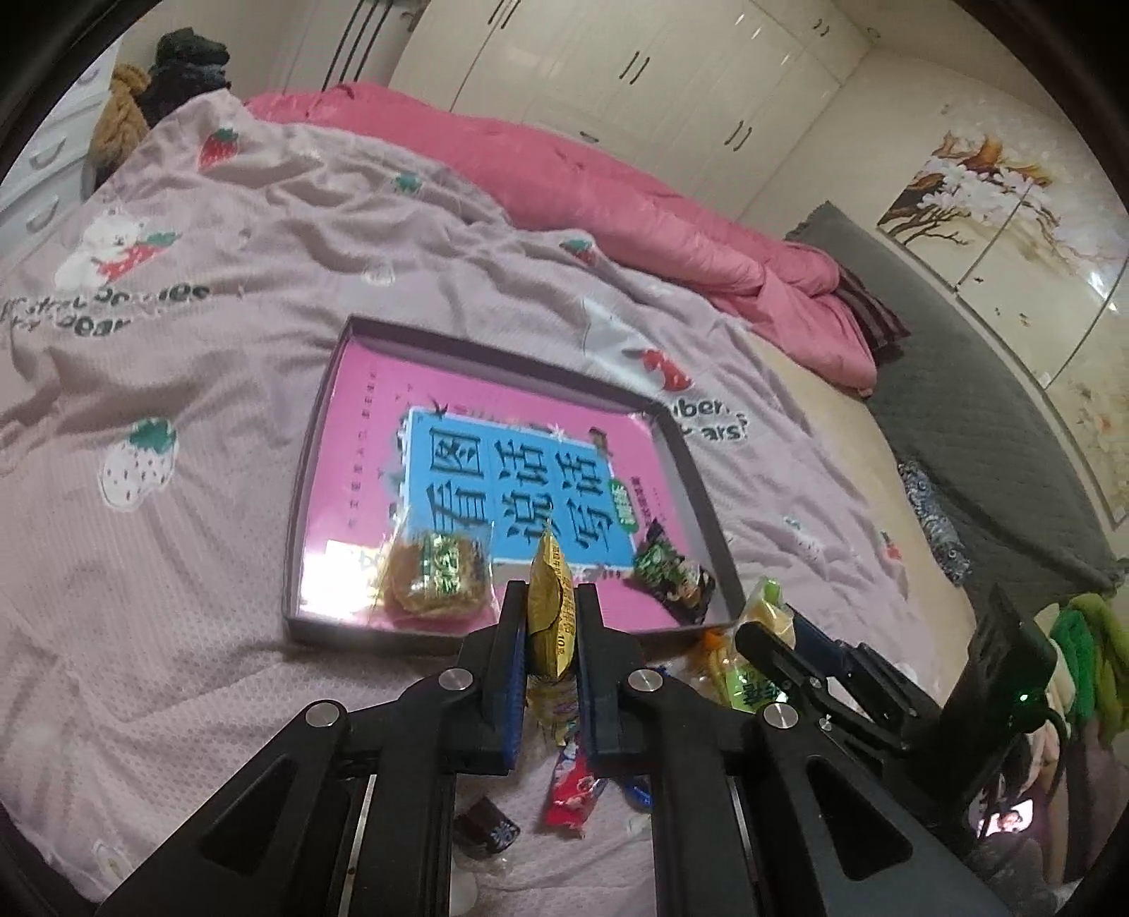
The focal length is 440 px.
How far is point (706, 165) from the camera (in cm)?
210.5
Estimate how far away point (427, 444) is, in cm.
28.1
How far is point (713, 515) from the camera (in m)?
0.345
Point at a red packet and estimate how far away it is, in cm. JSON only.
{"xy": [572, 798], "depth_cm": 17.1}
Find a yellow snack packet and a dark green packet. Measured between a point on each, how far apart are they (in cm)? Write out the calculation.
Yellow snack packet: pixel (551, 600), depth ≈ 9.9 cm
Dark green packet: pixel (674, 583), depth ≈ 28.9 cm
Difference in the image plane ≈ 9.3 cm
Depth difference = 28.9 - 9.9 = 19.0 cm
Total distance = sqrt(difference in the image plane^2 + depth difference^2) = sqrt(9.3^2 + 19.0^2) = 21.2 cm
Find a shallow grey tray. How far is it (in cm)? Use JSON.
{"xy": [322, 424], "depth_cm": 23.9}
